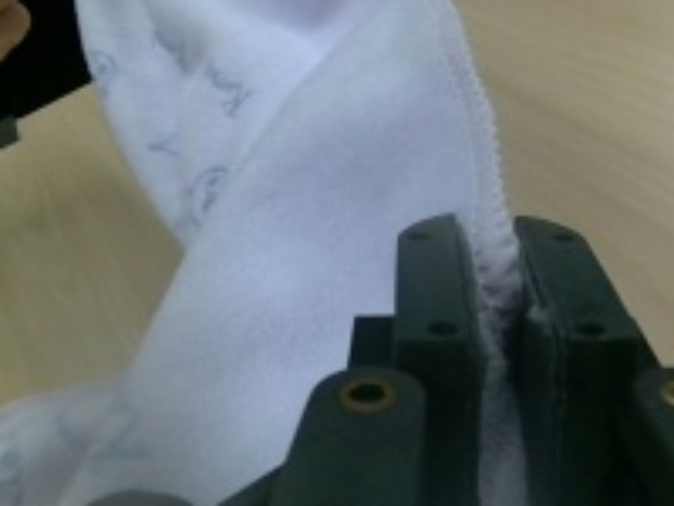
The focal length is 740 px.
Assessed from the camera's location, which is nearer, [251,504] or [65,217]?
[251,504]

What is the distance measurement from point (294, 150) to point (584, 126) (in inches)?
9.42

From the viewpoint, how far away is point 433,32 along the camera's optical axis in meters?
0.160

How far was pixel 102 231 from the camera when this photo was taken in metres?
0.438

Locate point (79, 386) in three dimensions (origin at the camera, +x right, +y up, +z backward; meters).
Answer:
(-0.107, -0.056, -0.325)

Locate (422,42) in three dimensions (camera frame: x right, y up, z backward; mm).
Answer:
(19, 47, -161)

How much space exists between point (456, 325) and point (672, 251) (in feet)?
0.788

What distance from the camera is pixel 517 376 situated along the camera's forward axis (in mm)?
90

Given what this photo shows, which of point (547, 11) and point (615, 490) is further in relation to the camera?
point (547, 11)

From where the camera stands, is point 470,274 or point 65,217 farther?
point 65,217

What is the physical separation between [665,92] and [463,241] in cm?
30.4

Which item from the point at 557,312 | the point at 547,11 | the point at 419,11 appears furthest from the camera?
the point at 547,11

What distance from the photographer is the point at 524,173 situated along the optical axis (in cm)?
34.9

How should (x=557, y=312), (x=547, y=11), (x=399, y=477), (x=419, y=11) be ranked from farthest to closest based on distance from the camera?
(x=547, y=11) > (x=419, y=11) > (x=557, y=312) > (x=399, y=477)

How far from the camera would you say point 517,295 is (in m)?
0.099

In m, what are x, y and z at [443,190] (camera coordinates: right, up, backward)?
(0.020, 0.012, -0.137)

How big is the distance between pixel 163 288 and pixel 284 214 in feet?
0.753

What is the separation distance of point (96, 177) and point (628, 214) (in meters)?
0.335

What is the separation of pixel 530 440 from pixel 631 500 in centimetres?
1.5

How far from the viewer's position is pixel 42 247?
448mm

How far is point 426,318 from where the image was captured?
81 mm

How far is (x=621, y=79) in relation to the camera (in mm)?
379

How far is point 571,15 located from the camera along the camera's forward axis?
17.52 inches
